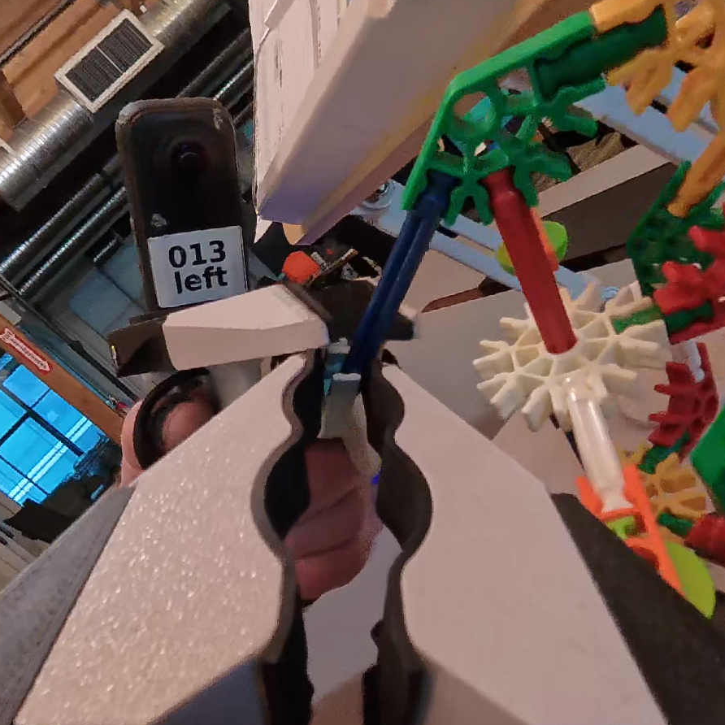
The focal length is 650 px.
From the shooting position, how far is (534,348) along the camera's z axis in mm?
140

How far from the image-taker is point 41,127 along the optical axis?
459.1 cm

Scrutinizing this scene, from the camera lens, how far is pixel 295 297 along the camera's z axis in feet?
0.512

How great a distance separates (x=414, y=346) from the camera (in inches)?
25.95

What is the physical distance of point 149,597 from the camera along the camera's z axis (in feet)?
0.241

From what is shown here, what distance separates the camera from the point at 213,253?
0.911 feet

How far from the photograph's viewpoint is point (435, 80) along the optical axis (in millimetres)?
162

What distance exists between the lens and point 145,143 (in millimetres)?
253

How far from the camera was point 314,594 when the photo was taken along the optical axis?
250 millimetres
